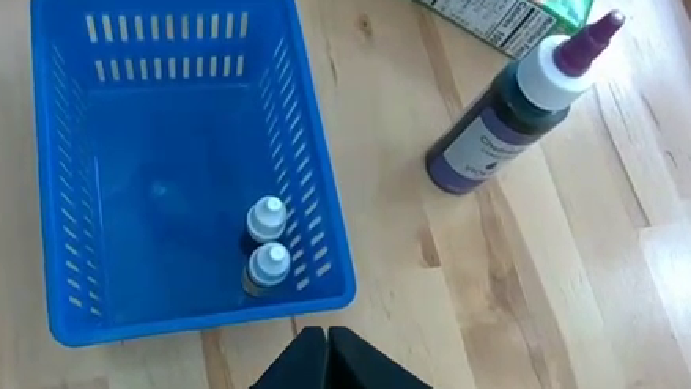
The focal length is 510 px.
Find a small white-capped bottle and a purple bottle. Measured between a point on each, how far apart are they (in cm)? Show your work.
Small white-capped bottle: pixel (268, 268), depth ~ 21.0 cm
Purple bottle: pixel (534, 90), depth ~ 20.8 cm
Difference in the image plane ~ 13.1 cm
Depth difference = 21.0 - 20.8 = 0.2 cm
Straight-line distance = sqrt(difference in the image plane**2 + depth difference**2) = sqrt(13.1**2 + 0.2**2) = 13.1 cm
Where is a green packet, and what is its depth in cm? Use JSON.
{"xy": [509, 14], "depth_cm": 29.9}
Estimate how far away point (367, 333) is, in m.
0.257
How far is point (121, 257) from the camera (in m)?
0.243
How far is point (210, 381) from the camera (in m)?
0.236
